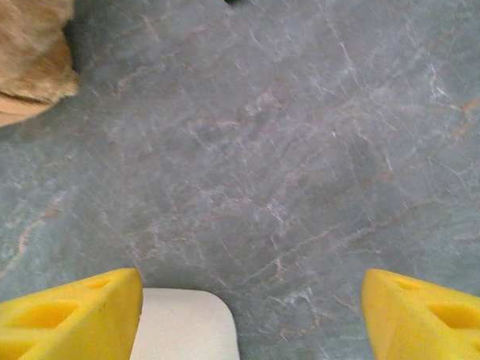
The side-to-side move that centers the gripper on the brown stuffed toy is 18.3 centimeters left.
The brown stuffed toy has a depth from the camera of 25.9 centimeters.
